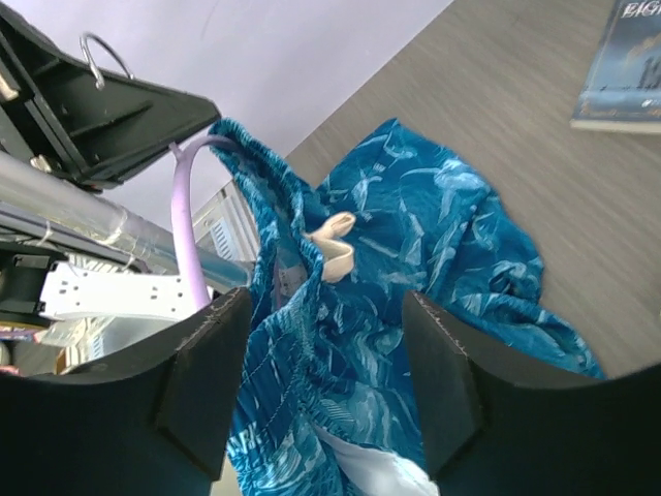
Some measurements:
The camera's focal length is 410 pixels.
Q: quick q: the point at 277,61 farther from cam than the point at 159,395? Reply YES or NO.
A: YES
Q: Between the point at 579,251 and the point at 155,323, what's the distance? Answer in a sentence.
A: The distance separating the point at 579,251 and the point at 155,323 is roughly 0.682 m.
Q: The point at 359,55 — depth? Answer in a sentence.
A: Along the camera's viewing axis, the point at 359,55 is 0.656 m out.
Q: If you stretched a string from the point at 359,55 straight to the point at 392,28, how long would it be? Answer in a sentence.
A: The Euclidean distance from the point at 359,55 to the point at 392,28 measures 0.065 m.
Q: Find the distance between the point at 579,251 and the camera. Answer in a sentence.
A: From the lens, the point at 579,251 is about 0.412 m away.
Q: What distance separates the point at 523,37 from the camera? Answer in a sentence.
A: The range from the camera to the point at 523,37 is 0.524 m.
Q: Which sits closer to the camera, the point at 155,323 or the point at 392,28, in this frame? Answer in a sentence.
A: Of the two, the point at 155,323 and the point at 392,28, the one nearest the camera is the point at 392,28.
